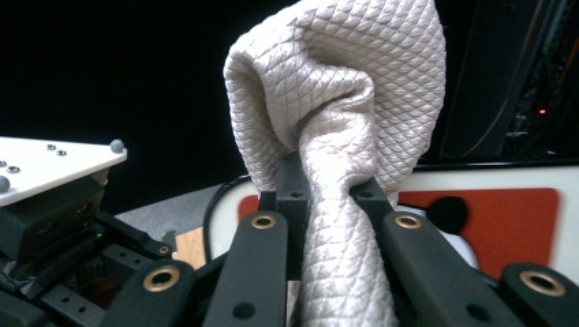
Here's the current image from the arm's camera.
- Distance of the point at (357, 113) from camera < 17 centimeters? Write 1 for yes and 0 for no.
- 1
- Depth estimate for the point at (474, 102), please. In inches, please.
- 52.8 inches
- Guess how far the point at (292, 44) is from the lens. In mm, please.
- 79 millimeters
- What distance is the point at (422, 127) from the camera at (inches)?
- 3.7 inches
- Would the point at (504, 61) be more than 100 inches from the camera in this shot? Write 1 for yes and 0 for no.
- 0
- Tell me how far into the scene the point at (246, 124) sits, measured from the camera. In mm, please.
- 92 millimeters
